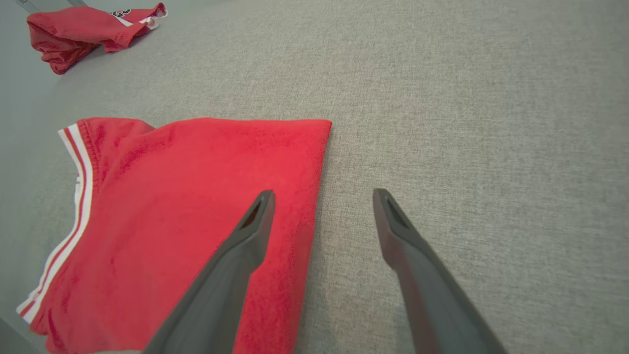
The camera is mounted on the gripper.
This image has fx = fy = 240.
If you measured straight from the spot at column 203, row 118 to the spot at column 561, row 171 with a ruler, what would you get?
~23.6 cm
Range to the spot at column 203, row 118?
Estimated at 18.9 cm.
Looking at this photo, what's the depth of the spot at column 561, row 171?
Estimated at 13.0 cm.
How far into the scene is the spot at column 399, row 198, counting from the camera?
Close to 14.9 cm.
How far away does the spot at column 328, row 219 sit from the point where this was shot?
Looks like 15.6 cm.
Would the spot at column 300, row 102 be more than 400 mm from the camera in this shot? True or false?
false
